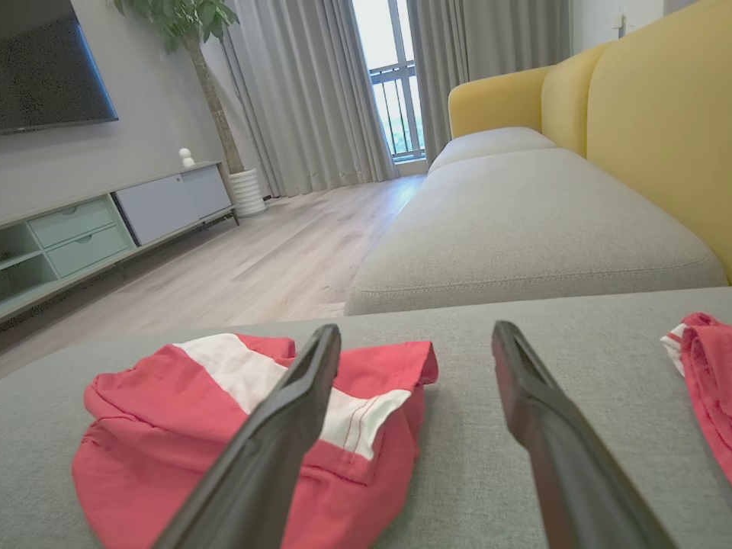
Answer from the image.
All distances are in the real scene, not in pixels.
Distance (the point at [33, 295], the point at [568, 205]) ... 2.19 m
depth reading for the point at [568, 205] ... 0.66 m
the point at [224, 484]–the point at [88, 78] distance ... 3.07 m
